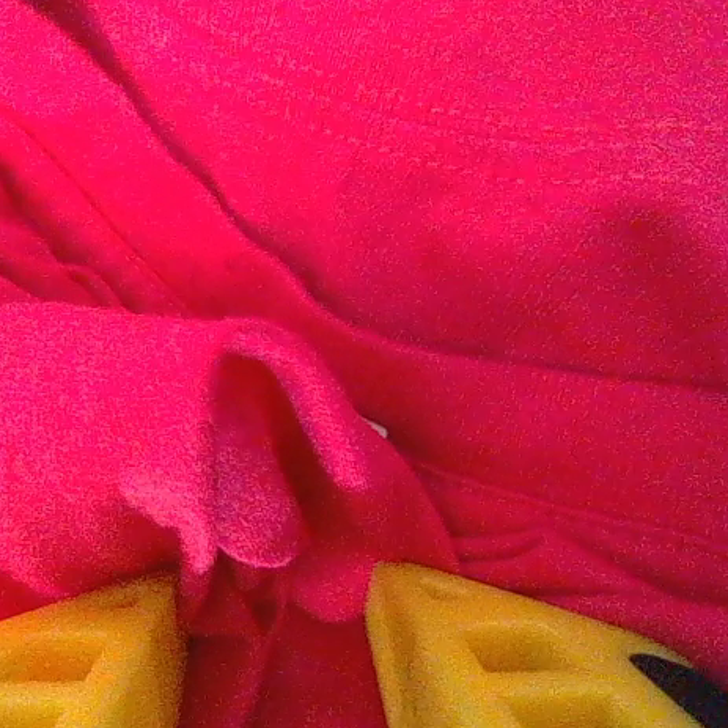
> I'd like to know the vertical offset, gripper frame, from my fingers' line to the red cloth at [470, 214]. In mm, please.
up by 55 millimeters
> Q: lateral offset of the red cloth at [470, 214] from the end effector's fingertips. In mm, please.
right by 24 millimeters
> Report the distance the red cloth at [470, 214] lies ahead of the fingertips along the gripper's heading. In mm, please.
approx. 12 millimeters
